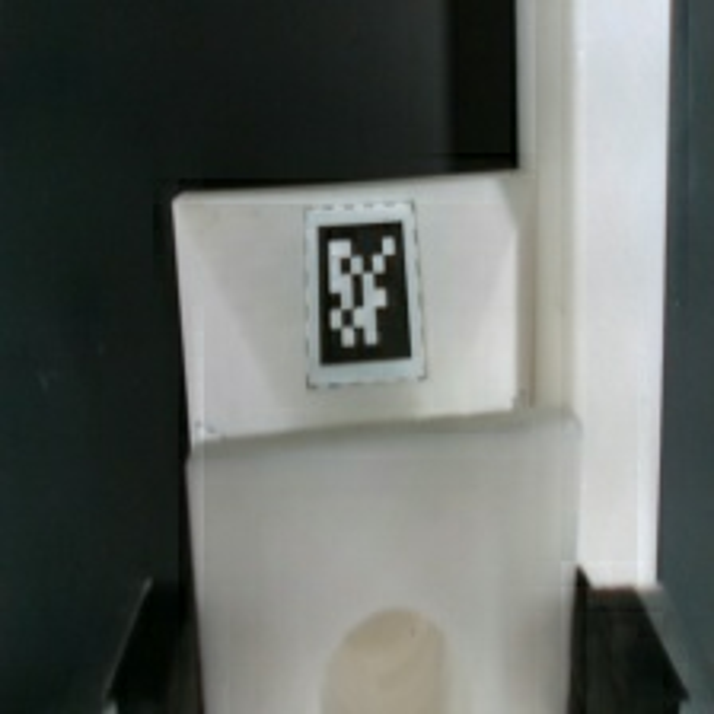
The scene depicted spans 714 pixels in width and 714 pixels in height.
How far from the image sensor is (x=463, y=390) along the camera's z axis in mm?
114

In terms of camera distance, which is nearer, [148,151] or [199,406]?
[199,406]

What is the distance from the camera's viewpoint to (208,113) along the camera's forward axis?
0.123 meters

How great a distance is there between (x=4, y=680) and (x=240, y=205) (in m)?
0.110

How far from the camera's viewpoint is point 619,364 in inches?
4.19

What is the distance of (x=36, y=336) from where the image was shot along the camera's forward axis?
0.417 feet

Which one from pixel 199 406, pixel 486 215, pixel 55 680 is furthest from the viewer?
pixel 55 680

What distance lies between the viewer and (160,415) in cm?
13.2

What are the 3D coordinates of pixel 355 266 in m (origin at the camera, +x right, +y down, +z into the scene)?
(-0.001, -0.011, 0.112)

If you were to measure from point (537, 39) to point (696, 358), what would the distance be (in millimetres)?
72

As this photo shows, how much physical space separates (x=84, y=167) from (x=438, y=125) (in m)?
0.087

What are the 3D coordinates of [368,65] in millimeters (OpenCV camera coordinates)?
(2, -40, 124)

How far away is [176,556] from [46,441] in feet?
0.121

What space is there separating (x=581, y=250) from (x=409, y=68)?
49 mm

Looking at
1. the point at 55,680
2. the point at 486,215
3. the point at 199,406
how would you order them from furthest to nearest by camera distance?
the point at 55,680
the point at 486,215
the point at 199,406

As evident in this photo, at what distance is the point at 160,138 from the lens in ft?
0.404

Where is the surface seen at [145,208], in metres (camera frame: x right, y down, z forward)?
(-0.054, -0.020, 0.125)

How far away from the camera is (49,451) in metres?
0.131

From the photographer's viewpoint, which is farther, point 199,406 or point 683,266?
point 683,266

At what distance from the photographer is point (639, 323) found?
106 millimetres

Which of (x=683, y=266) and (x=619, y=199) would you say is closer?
(x=619, y=199)

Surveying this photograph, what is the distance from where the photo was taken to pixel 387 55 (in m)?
0.124
